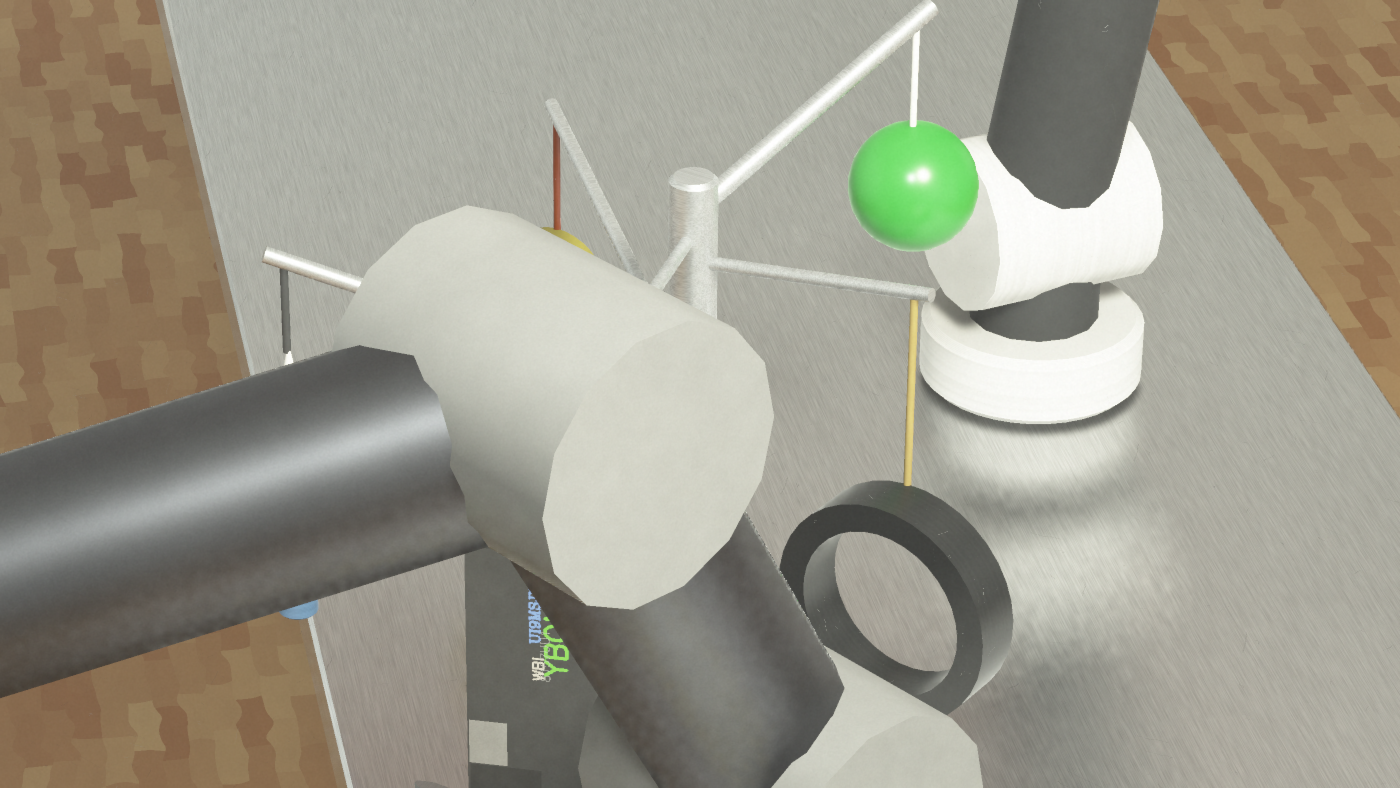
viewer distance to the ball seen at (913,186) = 1.9 m
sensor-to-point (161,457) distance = 1.4 m
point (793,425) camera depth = 2.2 m
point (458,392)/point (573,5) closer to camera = Point (458,392)
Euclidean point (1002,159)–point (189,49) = 0.6 m
